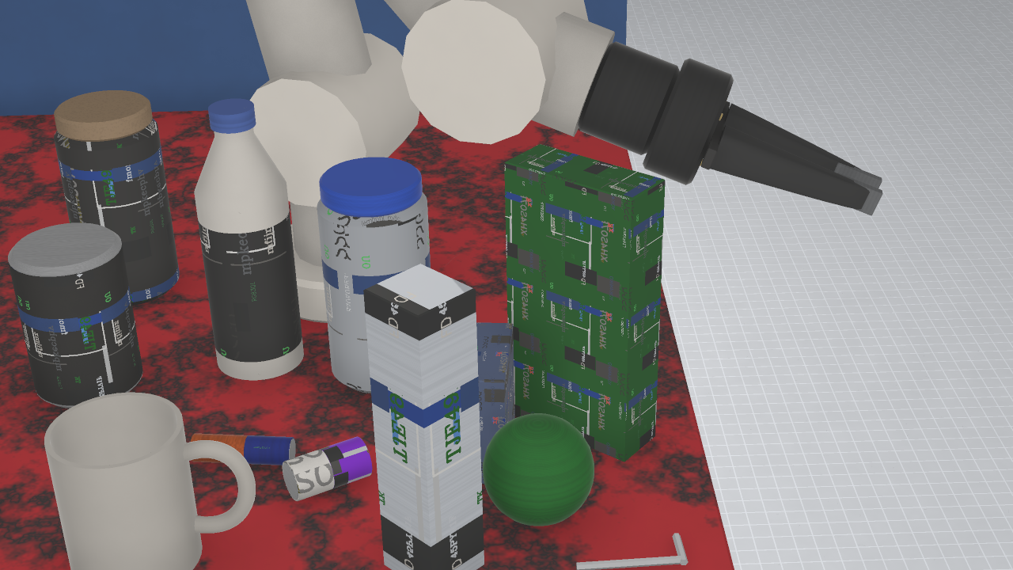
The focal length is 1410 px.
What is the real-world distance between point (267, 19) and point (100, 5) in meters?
0.486

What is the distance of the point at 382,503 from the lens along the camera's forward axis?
79.3cm

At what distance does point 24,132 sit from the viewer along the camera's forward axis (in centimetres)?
141.5

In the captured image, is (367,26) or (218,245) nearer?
(218,245)

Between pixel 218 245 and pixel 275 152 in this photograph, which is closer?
pixel 218 245

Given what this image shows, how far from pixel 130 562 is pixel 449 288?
242mm

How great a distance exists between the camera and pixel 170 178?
4.294 ft

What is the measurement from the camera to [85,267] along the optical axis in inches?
36.29

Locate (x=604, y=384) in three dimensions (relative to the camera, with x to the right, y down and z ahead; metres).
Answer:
(0.061, 0.062, 0.886)

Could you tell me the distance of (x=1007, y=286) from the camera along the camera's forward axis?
2.660 m

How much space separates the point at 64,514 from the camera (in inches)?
30.78

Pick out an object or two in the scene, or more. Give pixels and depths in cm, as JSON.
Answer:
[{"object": "jar", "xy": [119, 182], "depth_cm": 104.2}, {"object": "hex key", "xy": [639, 561], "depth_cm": 81.0}]

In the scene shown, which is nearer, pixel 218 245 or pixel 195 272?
pixel 218 245

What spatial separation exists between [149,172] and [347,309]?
0.220 m

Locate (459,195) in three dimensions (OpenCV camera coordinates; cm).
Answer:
(-4.2, -8.0, 126.3)

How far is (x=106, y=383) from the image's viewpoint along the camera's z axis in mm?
963

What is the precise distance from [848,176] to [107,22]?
0.804 metres

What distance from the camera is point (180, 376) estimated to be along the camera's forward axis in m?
1.004
